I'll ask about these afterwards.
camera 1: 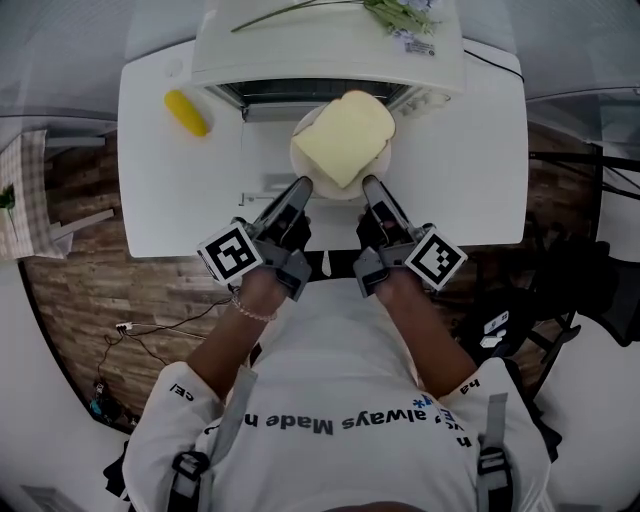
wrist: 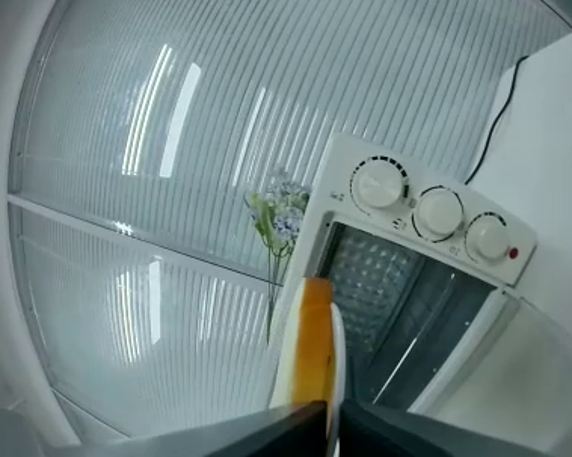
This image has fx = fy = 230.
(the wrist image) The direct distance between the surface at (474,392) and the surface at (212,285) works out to 23.3 inches.
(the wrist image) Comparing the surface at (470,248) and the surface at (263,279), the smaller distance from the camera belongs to the surface at (470,248).
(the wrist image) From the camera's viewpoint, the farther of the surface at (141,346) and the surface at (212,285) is the surface at (141,346).
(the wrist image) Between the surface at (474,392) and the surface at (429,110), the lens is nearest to the surface at (474,392).
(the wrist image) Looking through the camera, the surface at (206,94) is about 20.8 inches away.
